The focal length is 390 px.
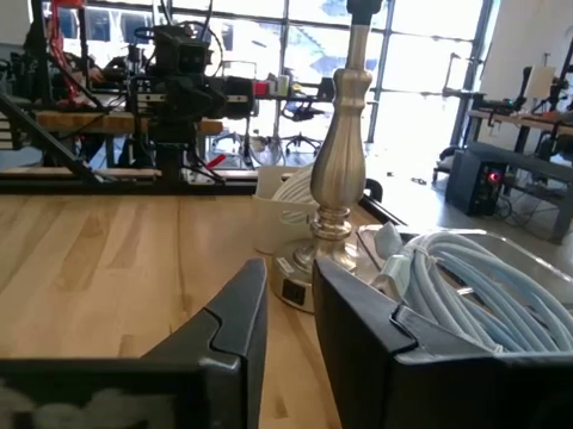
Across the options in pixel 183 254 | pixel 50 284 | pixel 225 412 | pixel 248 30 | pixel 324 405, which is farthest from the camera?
pixel 248 30

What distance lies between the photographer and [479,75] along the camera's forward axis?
4.289 meters

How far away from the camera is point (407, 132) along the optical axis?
4.613m

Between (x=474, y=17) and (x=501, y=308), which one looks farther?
(x=474, y=17)

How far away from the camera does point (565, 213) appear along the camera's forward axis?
112.87 inches

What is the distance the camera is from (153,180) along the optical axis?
0.728 m

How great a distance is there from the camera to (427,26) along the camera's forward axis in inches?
170.52

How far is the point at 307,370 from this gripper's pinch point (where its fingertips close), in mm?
257

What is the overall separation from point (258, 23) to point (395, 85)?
5.543 feet

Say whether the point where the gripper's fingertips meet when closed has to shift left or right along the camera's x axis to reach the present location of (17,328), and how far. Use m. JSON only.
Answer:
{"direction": "left", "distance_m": 0.252}

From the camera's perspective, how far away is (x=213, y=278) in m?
0.466

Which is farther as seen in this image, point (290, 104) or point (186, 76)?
point (290, 104)

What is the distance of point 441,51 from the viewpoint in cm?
437.3

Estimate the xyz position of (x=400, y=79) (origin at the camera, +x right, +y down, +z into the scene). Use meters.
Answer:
(1.279, -1.531, 4.478)

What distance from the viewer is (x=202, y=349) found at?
59mm

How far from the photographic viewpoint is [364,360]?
0.077 meters

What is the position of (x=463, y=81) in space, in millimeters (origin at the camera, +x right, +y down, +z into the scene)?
(1921, -1450, 4347)

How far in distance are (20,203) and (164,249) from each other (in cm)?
30.1

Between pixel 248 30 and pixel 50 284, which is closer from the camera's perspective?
pixel 50 284

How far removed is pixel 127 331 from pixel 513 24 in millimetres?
4915

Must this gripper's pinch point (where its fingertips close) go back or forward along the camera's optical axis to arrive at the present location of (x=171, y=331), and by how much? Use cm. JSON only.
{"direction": "forward", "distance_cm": 25.5}

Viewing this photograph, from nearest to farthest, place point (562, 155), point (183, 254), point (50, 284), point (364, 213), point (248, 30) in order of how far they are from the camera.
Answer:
point (50, 284)
point (183, 254)
point (364, 213)
point (562, 155)
point (248, 30)

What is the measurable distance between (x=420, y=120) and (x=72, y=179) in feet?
14.509

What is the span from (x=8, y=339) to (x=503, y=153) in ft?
11.478

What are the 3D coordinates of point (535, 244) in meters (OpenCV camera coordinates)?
(1.754, 0.215, 2.856)

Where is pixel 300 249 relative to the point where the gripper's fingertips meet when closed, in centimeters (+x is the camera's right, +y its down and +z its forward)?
(1.2, 2.3, 35.3)
